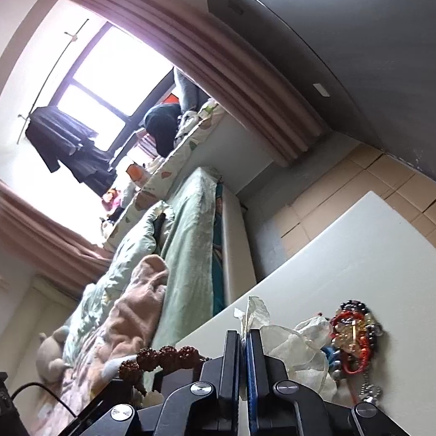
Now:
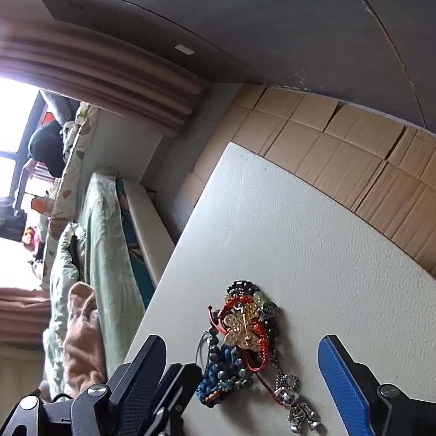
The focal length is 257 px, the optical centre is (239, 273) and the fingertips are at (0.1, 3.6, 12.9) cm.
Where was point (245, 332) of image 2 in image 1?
[352, 340]
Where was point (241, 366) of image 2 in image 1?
[336, 367]
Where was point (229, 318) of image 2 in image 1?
[340, 326]
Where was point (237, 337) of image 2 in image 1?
[344, 342]
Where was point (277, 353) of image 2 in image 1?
[370, 366]
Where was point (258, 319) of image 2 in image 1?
[366, 333]
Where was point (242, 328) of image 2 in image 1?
[350, 336]
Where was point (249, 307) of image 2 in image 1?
[360, 322]
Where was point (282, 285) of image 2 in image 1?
[389, 315]
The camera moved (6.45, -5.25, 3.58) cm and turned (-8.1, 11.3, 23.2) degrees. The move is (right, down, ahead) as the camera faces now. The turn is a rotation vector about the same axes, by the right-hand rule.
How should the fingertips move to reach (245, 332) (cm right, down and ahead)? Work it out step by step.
In image 1: (352, 340)
Lens distortion: large, but it has little effect on this depth
Without the rotation = (352, 340) rotated by (8.1, -11.3, -23.2) degrees = (304, 264)
Disparity in y = 264 - 332 = -68 px
Pixels from centre = 264 - 273 = -9 px
Depth = (focal length * move down - pixels from centre * move ahead) / disparity = (257 * (-5.25) - (-9) * 3.58) / (-68) = (-1349.25 - (-32.22)) / (-68) = -1317.03 / (-68) = 19.4 cm
Right of the camera = (x - centre x) * depth / focal length = (245 - 239) * 19.4 / 257 = 0.5 cm
Down from the camera = (y - centre y) * depth / focal length = (332 - 273) * 19.4 / 257 = 4.5 cm
From the fingertips = (right, down, depth) - fingertips = (0.5, 4.5, 19.4) - (0.1, 3.6, 12.9) = (0.4, 0.9, 6.5) cm
Between the fingers? no
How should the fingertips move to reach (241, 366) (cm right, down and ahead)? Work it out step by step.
In image 1: (336, 367)
Lens distortion: large, but it has little effect on this depth
Without the rotation = (336, 367) rotated by (8.1, -11.3, -23.2) degrees = (300, 293)
Disparity in y = 293 - 366 = -73 px
Pixels from centre = 293 - 273 = 20 px
Depth = (focal length * move down - pixels from centre * move ahead) / disparity = (257 * (-5.25) - 20 * 3.58) / (-73) = (-1349.25 - 71.6) / (-73) = -1420.85 / (-73) = 19.5 cm
Right of the camera ≈ 0.1 cm
Down from the camera ≈ 7.4 cm
From the fingertips = (right, down, depth) - fingertips = (0.1, 7.4, 19.5) - (0.1, 3.6, 12.9) = (0.0, 3.8, 6.6) cm
Between the fingers? no
